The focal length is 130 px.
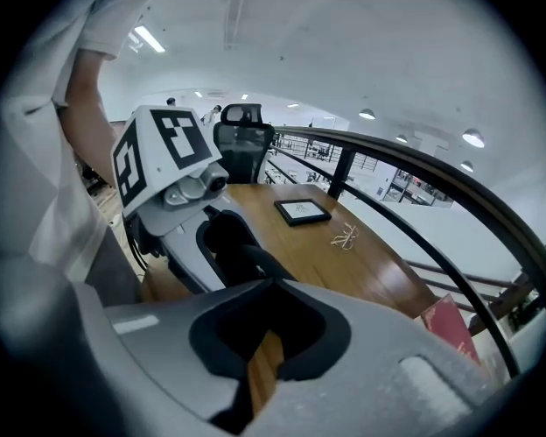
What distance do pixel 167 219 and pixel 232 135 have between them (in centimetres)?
102.5

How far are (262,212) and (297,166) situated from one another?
3746 millimetres

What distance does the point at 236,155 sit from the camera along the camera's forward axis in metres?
0.920

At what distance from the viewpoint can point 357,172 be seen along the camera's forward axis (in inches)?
175.37

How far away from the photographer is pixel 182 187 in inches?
3.76

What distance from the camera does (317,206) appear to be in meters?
0.433

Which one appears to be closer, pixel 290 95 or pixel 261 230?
pixel 261 230

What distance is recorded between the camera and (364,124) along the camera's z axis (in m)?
3.427

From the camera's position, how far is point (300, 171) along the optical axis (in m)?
3.734

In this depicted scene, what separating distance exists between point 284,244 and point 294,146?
434.9cm

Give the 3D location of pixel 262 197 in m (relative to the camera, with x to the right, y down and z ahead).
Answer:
(-0.038, -0.074, 0.456)

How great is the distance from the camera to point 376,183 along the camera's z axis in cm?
434.7

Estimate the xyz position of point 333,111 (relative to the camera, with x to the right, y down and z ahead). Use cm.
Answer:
(191.1, -335.5, 322.8)

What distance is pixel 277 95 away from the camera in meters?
2.913

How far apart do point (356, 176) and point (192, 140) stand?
18.766 feet

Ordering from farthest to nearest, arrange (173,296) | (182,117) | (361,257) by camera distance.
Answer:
(361,257)
(173,296)
(182,117)

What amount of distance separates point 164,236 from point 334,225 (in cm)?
39.3

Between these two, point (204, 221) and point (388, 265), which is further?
point (388, 265)

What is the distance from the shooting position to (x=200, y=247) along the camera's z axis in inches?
4.03

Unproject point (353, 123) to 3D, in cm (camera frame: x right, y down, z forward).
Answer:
(272.8, -324.1, 346.8)

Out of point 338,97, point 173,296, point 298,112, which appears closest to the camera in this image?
point 173,296

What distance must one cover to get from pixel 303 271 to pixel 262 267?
145mm

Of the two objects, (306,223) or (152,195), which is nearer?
(152,195)
